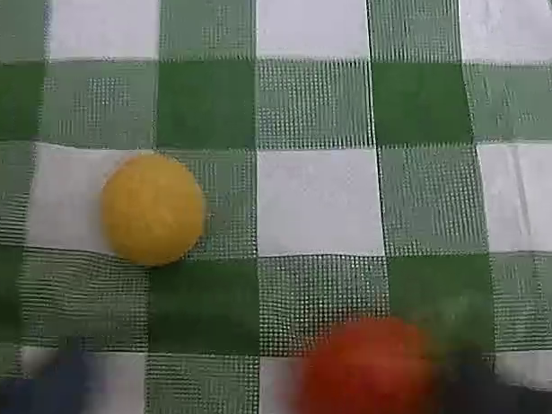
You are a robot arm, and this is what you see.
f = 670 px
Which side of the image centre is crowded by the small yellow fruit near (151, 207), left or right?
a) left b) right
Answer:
a
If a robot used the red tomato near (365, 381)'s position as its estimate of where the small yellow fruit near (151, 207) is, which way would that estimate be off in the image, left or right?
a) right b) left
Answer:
a
